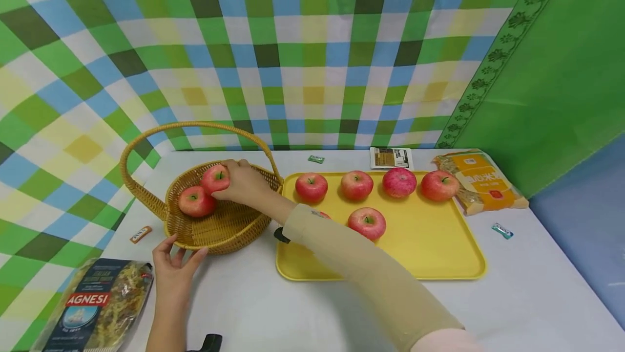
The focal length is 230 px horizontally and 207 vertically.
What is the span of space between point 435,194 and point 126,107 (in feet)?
2.582

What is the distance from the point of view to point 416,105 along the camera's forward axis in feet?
1.999

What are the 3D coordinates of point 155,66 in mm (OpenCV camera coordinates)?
(-355, -283, 532)

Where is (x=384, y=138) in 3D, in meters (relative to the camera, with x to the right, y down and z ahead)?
(0.233, -0.129, 0.700)

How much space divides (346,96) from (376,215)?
340 mm

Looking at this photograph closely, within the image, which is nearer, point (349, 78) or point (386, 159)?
point (349, 78)

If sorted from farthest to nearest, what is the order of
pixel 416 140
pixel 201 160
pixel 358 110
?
pixel 201 160, pixel 416 140, pixel 358 110

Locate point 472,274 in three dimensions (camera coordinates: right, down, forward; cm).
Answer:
(32.7, 21.7, 45.8)

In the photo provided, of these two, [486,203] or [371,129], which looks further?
[371,129]

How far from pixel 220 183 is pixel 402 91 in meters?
0.494

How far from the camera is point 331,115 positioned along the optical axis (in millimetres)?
629

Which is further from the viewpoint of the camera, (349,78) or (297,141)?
(297,141)

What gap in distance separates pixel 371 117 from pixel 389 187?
22.5 cm

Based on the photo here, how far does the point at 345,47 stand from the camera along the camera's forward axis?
1.595 feet

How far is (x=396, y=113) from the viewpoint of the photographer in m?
0.621

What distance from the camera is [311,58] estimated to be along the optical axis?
1.677 feet

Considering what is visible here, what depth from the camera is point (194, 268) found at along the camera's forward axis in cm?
40.1

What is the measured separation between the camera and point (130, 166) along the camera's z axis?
23.40 inches

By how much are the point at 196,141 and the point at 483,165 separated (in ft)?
2.712

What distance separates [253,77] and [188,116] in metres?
0.245

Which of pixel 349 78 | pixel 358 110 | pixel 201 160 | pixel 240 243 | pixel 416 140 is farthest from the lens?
pixel 201 160

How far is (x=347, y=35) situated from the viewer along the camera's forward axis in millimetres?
468

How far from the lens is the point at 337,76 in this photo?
542 millimetres
